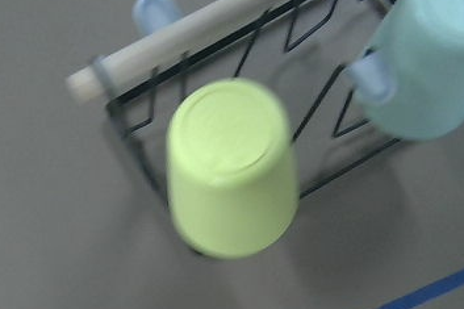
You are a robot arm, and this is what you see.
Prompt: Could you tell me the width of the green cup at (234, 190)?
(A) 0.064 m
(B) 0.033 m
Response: A

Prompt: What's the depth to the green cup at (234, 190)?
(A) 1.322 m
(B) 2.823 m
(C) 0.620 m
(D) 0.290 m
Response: D

